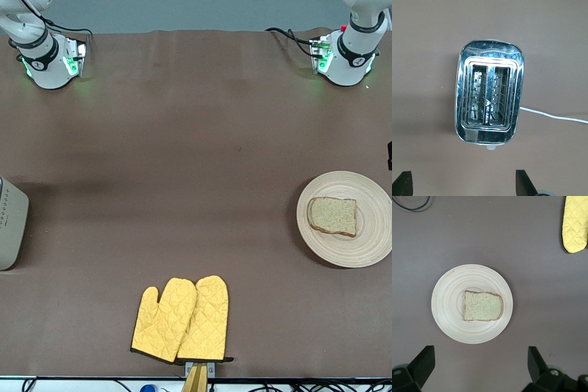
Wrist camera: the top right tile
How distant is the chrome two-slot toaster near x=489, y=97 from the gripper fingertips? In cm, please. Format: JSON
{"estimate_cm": 27.1}
